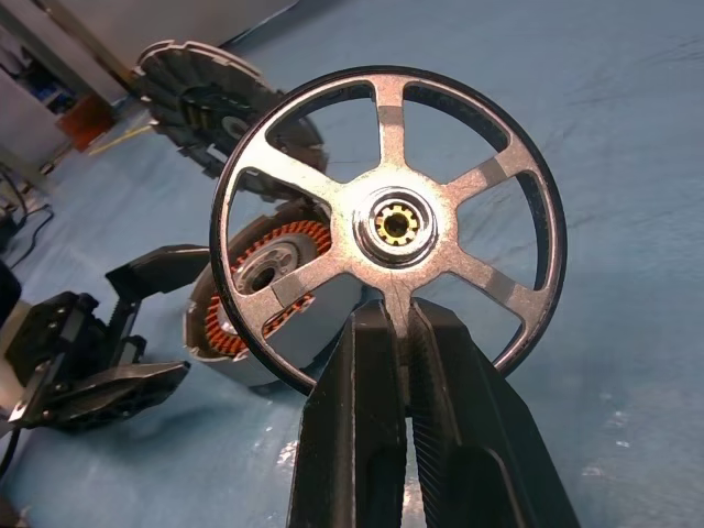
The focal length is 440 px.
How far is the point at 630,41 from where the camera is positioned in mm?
249

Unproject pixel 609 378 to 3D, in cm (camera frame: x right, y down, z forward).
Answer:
(9.3, 4.1, 15.2)

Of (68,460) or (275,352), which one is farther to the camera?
(68,460)

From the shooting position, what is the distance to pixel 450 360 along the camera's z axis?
0.07 m

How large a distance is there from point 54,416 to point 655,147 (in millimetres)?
310

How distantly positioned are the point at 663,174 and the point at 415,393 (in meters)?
0.18

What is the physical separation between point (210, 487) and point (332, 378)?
17.6 centimetres

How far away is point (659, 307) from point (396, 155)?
123 mm

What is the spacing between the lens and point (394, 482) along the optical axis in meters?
0.06

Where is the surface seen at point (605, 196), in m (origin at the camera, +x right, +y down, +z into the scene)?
(0.117, -0.031, 0.195)

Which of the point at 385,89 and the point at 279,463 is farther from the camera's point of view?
the point at 279,463

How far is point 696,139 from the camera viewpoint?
0.614 feet

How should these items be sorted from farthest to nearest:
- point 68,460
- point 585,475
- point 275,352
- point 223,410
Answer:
point 68,460, point 223,410, point 585,475, point 275,352

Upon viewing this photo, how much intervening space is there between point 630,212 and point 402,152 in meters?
0.14

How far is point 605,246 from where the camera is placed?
18.1 centimetres

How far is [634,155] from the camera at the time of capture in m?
0.20

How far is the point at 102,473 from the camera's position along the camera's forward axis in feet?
0.84

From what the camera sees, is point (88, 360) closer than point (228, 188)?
No

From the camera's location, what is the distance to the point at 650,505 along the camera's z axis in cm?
12.6

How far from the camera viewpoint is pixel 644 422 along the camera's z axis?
0.456ft

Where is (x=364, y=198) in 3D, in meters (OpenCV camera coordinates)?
(0.004, -0.015, 0.099)

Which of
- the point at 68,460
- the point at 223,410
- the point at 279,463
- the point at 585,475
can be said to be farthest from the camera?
the point at 68,460

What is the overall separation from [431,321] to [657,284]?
127 mm
